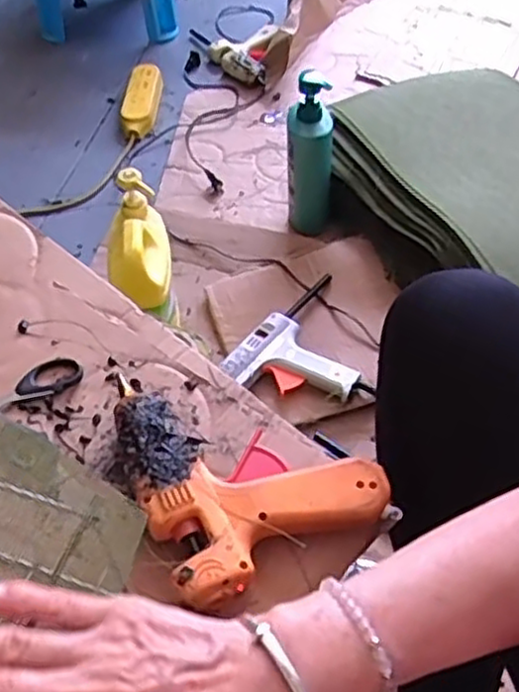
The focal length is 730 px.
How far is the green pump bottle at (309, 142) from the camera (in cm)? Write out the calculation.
Edges: (309, 69), (309, 235)
Actual size ≈ 24.7 cm
Size in pixels = 235 − 69 = 166 px
Depth = focal length × actual size ÷ size in pixels = 730 × 24.7 ÷ 166 = 108.6 cm
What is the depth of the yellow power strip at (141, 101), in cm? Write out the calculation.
Edges: (151, 63), (132, 138)
Actual size ≈ 14.4 cm
Size in pixels = √((151 − 132)² + (138 − 63)²) = 77 px
Depth = focal length × actual size ÷ size in pixels = 730 × 14.4 ÷ 77 = 136.5 cm
